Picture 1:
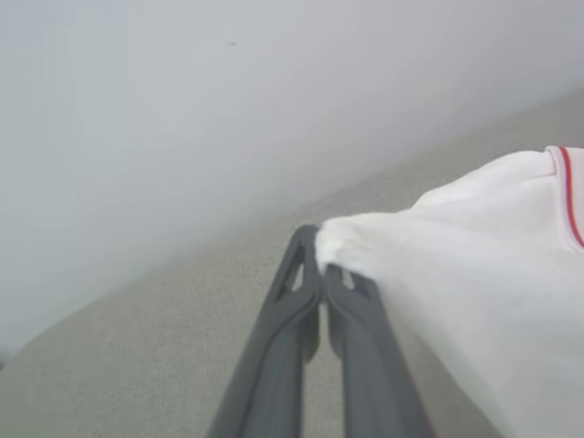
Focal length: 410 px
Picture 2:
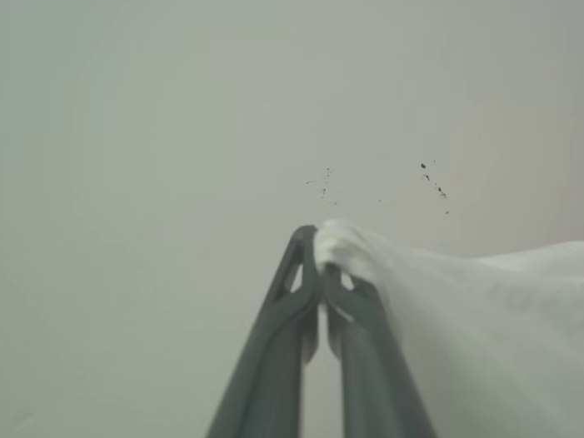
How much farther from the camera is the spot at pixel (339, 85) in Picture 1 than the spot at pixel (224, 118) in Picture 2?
168 mm
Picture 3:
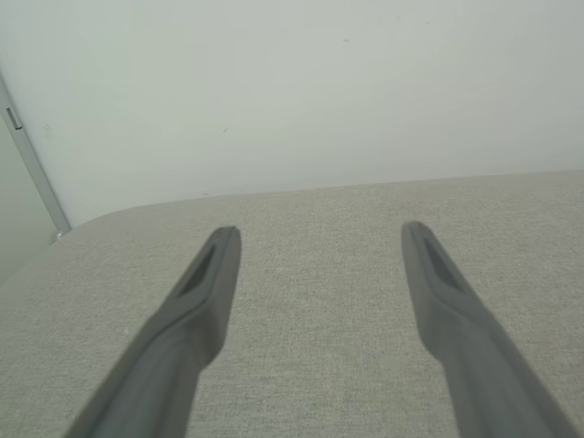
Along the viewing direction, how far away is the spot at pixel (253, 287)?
About 341 mm
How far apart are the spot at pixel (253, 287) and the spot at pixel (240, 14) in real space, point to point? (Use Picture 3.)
About 440 mm
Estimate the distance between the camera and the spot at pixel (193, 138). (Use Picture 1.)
About 570 mm
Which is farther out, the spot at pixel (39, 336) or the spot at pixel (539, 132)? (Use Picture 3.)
The spot at pixel (539, 132)
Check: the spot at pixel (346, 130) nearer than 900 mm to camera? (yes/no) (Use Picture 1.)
Yes
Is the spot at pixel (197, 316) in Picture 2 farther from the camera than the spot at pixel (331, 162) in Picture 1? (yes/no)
No
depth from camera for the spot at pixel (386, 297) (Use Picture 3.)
About 301 mm
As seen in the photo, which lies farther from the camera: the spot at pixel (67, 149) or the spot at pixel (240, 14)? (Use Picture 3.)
The spot at pixel (67, 149)
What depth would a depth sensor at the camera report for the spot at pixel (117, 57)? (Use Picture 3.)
About 659 mm
